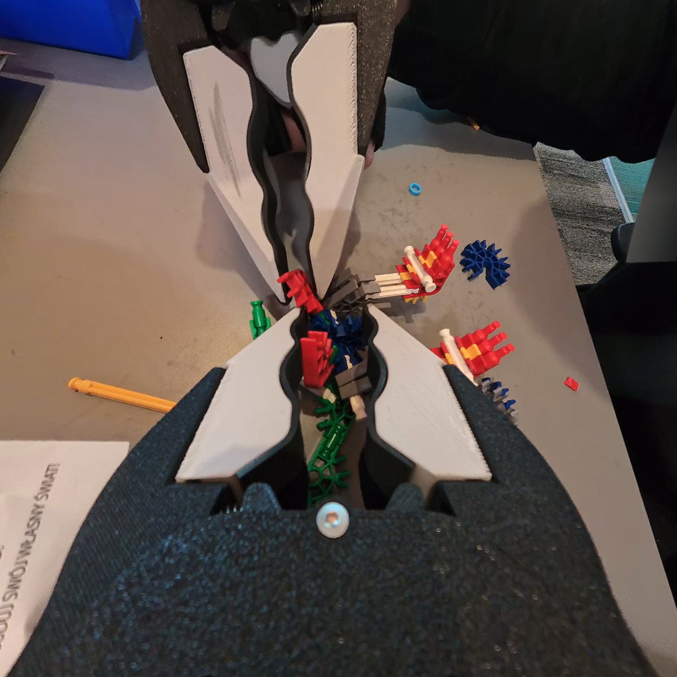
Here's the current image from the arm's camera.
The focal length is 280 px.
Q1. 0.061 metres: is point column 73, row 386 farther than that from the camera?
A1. yes

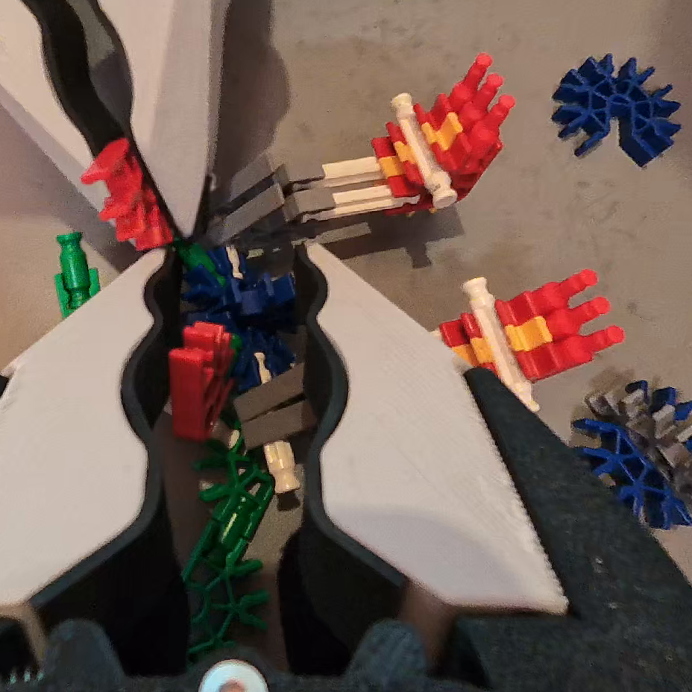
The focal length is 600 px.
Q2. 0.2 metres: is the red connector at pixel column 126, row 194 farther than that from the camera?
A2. no

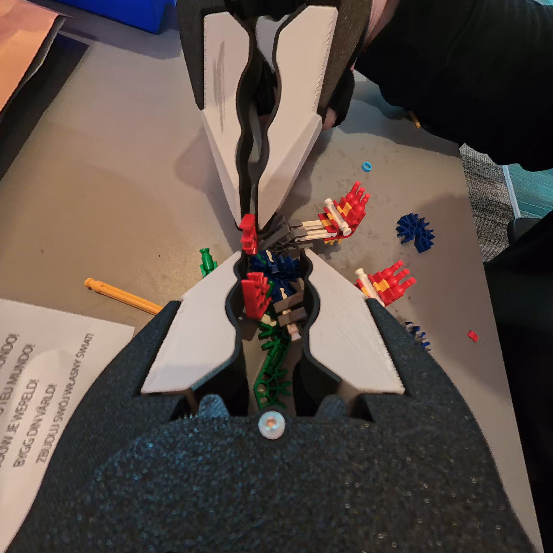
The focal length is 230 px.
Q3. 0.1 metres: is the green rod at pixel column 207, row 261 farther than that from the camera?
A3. yes

